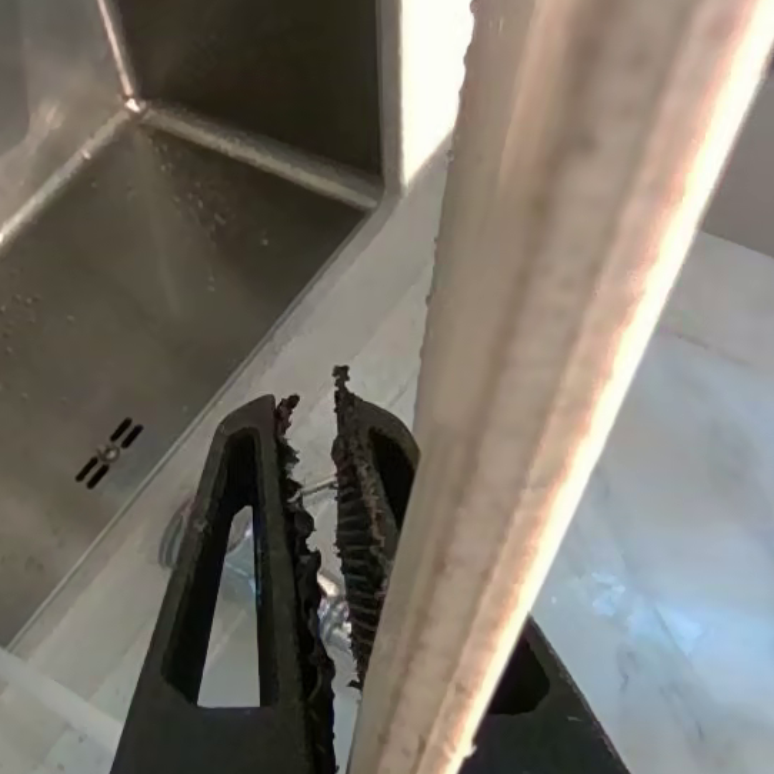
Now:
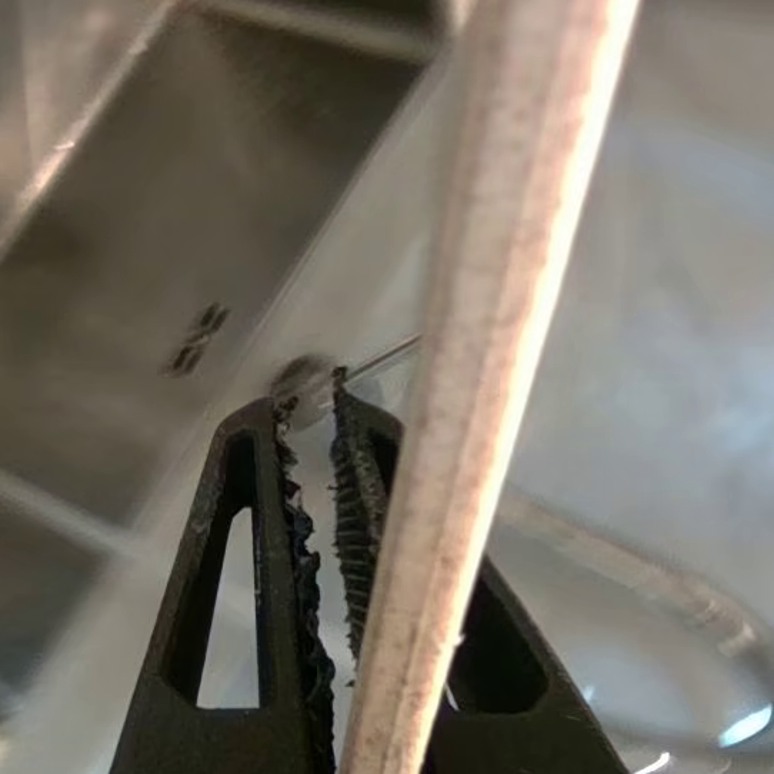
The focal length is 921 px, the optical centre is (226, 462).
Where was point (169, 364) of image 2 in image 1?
[74, 475]
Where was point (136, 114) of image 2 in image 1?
[73, 218]
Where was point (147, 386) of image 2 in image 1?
[50, 494]
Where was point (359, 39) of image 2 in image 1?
[304, 180]
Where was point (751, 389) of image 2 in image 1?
[650, 566]
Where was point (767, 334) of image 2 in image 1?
[666, 515]
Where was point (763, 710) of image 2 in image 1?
out of view
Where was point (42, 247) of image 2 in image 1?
out of view
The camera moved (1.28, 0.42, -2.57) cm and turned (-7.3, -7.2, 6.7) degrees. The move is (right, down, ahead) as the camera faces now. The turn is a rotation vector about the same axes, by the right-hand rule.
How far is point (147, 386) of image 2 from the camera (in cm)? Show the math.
Same point in image 1: (50, 494)
Lens distortion: small
Without the rotation = (50, 494) rotated by (7.3, 7.2, -6.7) degrees = (165, 390)
Parallax in x = 165 − 147 = 18 px
Pixels from centre = 165 − 226 = -61 px
Depth = (focal length × move right − pixels from centre × move ahead) / parallax = (921 × 1.28 − (-61) × (-2.57)) / 18 = (1178.88 − 156.77) / 18 = 1022.11 / 18 = 56.8 cm
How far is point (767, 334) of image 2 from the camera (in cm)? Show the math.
Same point in image 1: (666, 515)
Lens distortion: too large to triangulate
Depth by eye ≈ 57.1 cm
